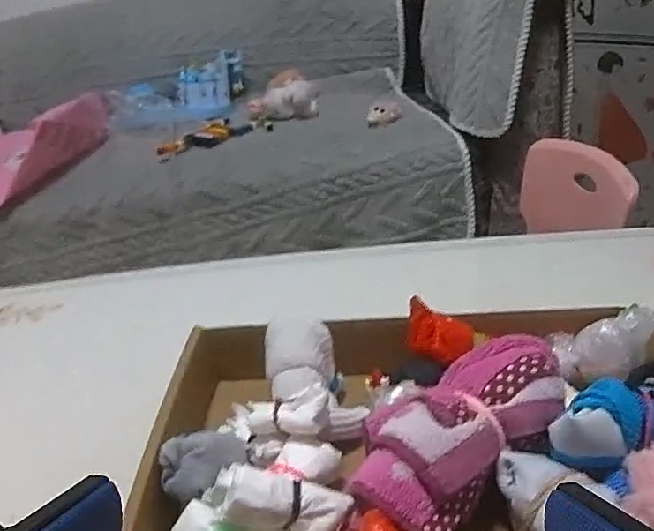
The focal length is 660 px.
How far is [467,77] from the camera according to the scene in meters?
1.240

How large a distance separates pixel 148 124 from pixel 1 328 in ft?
3.201

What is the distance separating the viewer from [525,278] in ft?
1.964

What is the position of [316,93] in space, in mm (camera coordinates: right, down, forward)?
(-27, -425, 1597)

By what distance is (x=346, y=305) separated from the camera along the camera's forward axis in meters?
0.581

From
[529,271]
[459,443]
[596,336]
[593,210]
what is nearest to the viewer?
[459,443]

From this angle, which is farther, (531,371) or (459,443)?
(531,371)

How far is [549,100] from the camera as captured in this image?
49.36 inches

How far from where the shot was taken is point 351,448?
0.386 metres

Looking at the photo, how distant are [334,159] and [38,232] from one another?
610 millimetres

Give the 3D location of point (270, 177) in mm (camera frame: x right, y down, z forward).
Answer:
(-108, -169, 1265)

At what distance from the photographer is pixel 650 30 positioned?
139.1cm

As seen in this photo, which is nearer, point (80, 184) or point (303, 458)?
point (303, 458)

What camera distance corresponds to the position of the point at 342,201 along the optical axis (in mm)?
1286

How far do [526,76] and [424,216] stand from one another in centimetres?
34.8

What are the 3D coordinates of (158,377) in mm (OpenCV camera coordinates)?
(-132, 85, 502)

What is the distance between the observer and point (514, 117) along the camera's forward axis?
1.255 metres

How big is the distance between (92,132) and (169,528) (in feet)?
4.037

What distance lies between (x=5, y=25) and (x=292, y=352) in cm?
168.5

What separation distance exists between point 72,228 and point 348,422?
3.368ft

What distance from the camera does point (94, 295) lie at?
0.641 metres

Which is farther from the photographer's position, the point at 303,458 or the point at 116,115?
the point at 116,115

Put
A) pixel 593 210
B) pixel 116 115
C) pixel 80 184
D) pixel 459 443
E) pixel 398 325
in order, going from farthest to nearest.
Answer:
pixel 116 115 > pixel 80 184 > pixel 593 210 > pixel 398 325 > pixel 459 443
